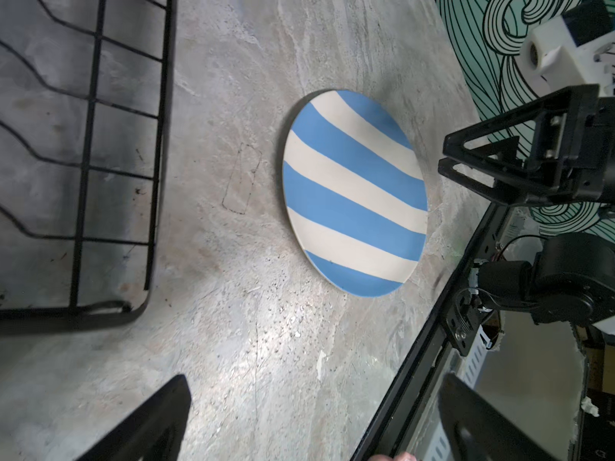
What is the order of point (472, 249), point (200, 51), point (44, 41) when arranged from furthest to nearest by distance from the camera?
point (472, 249)
point (200, 51)
point (44, 41)

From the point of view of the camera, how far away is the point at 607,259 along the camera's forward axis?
0.26 metres

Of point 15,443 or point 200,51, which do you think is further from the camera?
point 200,51

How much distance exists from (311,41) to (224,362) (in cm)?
28.9

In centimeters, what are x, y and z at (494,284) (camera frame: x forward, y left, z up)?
(32.8, -24.3, -6.5)

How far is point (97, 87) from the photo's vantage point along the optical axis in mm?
164

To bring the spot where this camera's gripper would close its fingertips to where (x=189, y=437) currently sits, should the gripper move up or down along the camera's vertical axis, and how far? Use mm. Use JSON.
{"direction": "down", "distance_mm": 72}

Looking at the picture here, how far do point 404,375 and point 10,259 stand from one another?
1.059ft

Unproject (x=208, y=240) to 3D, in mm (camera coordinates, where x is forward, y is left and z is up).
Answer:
(189, 71, -7)

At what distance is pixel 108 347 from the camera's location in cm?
15.2

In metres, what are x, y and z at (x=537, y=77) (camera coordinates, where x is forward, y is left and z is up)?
(0.228, -0.205, 0.127)

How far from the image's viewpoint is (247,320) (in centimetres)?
19.7

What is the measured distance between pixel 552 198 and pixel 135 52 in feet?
1.01

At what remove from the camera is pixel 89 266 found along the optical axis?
15.2 cm

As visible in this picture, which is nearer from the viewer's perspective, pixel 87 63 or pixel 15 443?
pixel 15 443

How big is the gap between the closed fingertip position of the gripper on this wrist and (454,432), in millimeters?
48

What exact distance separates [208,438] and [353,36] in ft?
1.26

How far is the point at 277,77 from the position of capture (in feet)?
0.79

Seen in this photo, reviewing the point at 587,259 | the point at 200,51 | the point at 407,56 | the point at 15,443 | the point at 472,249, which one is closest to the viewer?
the point at 15,443

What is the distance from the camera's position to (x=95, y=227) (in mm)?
155

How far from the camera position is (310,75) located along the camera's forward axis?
263mm

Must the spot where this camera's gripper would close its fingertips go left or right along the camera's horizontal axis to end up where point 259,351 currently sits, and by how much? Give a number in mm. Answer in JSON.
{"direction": "left", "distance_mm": 38}

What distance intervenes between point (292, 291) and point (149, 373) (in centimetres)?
10.9

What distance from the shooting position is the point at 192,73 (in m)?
0.20

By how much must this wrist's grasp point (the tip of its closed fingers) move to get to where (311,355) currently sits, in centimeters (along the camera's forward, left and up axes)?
(12.9, -0.2, -4.8)

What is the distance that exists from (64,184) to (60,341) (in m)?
0.08

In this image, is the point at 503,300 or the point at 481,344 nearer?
the point at 503,300
